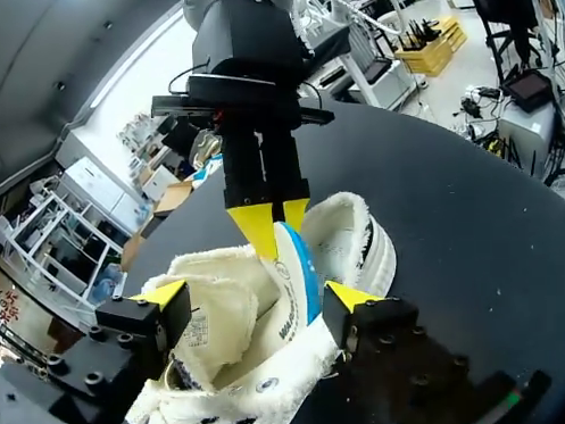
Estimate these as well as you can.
How far does the camera sit from the spot at pixel (72, 147)? Roughly is fine.
Answer: ~11 feet.
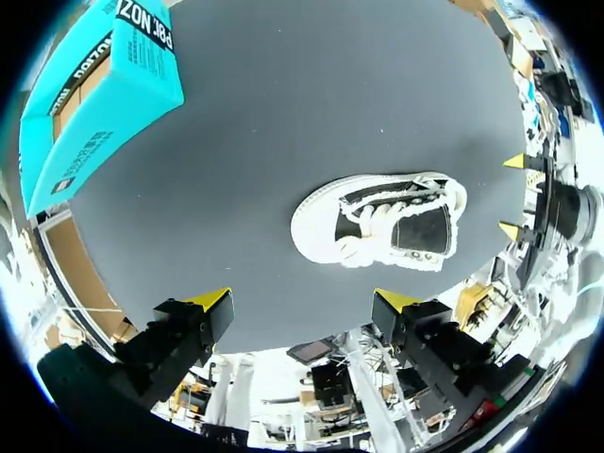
How far does the camera sit from the spot at pixel (363, 346)? Roughly is fine.
Answer: ~4 feet.
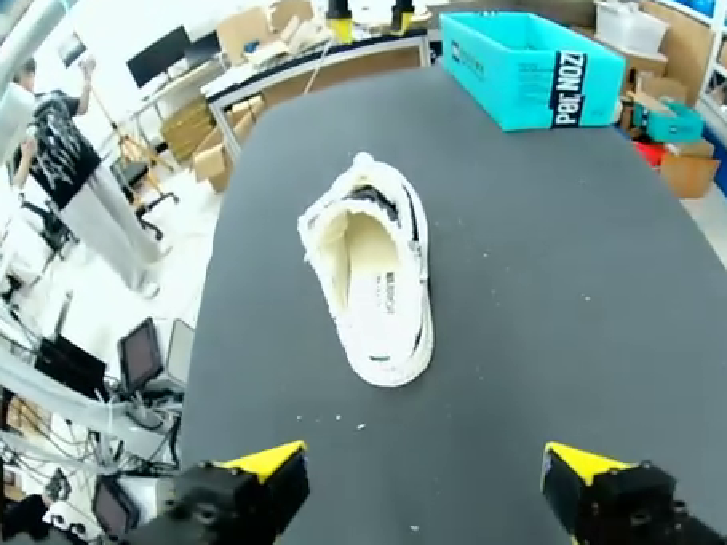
How far does the camera sit from the spot at pixel (665, 127)? Roughly is fine.
Answer: ~3 feet.
